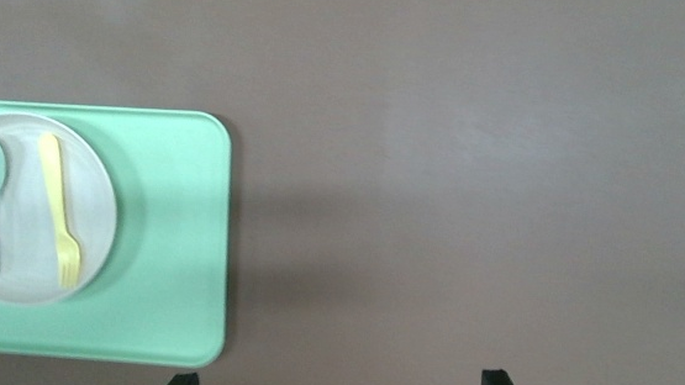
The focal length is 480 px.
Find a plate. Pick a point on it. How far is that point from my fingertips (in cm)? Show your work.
Where the fingertips would meet: at (341, 379), depth: about 16.4 cm
Plate: at (91, 204), depth: about 49.8 cm
Forward = object depth - fingertip depth = 49.8 - 16.4 = 33.4 cm
Right of the fingertips: about -28.5 cm
Down from the fingertips: about -6.1 cm
Straight-line distance = sqrt(forward^2 + right^2 + down^2) = sqrt(33.4^2 + (-28.5)^2 + (-6.1)^2) = 44.3 cm
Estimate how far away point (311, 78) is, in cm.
48.2
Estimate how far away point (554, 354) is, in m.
0.49
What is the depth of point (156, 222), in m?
0.50
